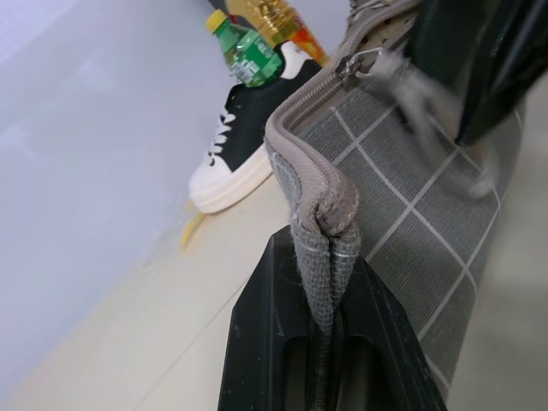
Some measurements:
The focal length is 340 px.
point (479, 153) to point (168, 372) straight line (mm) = 291
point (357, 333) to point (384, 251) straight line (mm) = 59
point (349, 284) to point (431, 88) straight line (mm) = 89
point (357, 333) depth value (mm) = 59
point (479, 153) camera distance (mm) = 144
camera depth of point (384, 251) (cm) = 11.3
